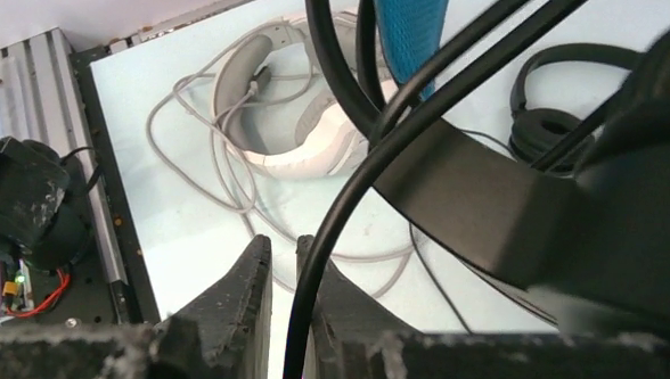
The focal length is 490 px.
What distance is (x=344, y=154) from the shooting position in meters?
0.434

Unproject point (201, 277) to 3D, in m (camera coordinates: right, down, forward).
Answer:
(-0.125, 0.081, 0.446)

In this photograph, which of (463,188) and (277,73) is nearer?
(463,188)

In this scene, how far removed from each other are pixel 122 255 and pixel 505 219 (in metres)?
0.455

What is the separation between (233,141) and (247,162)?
0.028 m

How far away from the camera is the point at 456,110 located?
0.525 meters

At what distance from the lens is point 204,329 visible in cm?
7.7

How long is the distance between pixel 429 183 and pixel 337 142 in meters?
0.336

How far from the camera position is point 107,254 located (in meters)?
0.453

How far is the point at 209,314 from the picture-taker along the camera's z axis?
3.33 inches

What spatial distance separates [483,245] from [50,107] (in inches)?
23.34

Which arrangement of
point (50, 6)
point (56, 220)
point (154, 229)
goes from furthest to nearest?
point (50, 6) → point (154, 229) → point (56, 220)

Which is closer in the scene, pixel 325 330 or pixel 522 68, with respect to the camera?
pixel 325 330

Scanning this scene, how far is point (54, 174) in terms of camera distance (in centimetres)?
36.2

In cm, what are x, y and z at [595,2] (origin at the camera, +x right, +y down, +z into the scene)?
(29.5, -21.4, 58.8)

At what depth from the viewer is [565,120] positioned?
0.474 metres

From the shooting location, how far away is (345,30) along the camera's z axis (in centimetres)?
45.4
